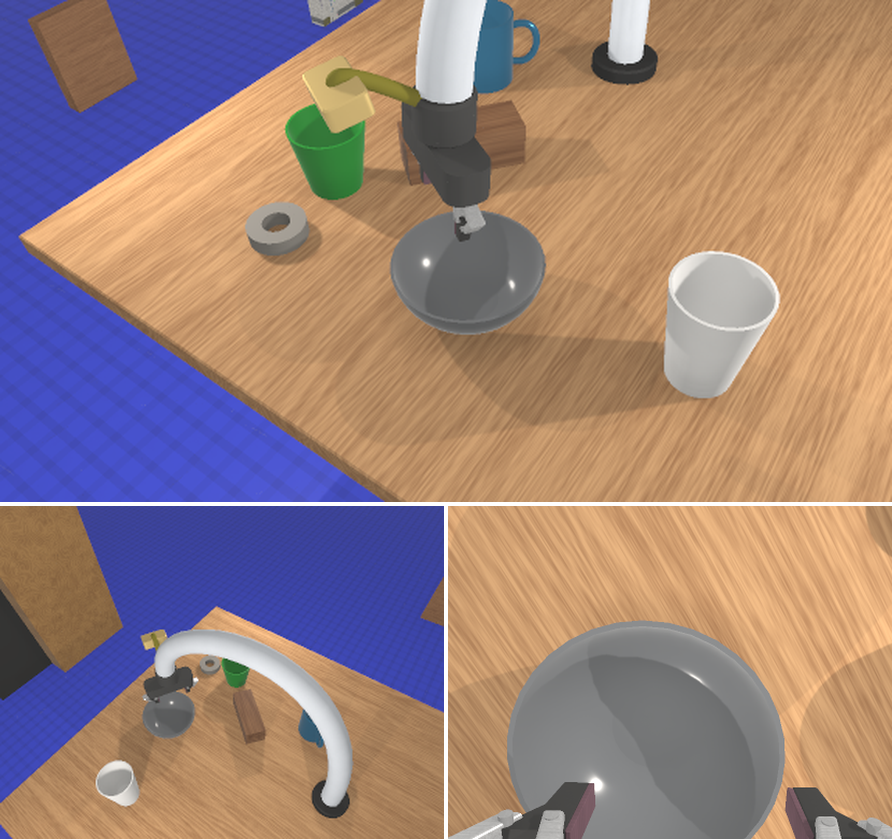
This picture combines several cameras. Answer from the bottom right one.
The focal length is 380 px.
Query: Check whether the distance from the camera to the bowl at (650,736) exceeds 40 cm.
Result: No
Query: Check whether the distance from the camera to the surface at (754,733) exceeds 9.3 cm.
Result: Yes
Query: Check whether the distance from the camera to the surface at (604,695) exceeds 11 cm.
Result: Yes
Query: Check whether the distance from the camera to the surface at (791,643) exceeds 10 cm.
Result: Yes
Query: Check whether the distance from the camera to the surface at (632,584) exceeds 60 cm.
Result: No
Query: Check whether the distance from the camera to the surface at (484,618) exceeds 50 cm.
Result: No
